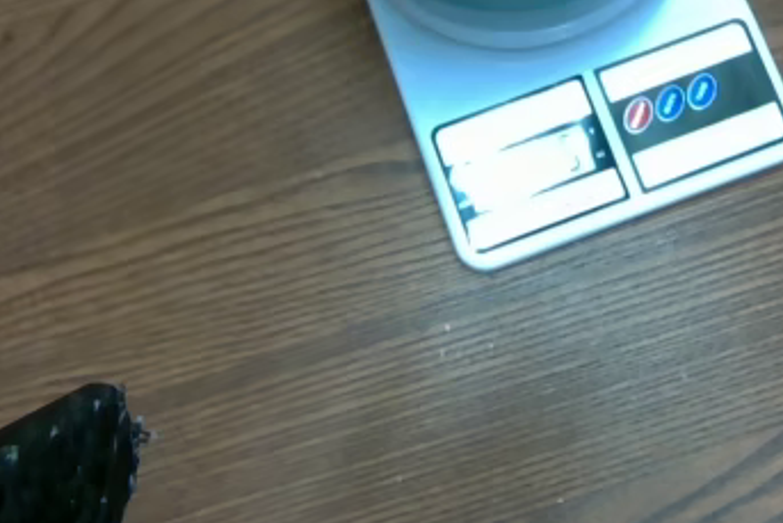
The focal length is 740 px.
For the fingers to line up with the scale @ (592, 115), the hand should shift 1.6 inches to the right.
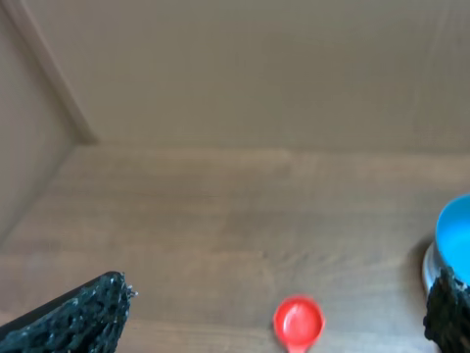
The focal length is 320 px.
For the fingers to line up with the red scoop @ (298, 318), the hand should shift 0.8 inches to the right.
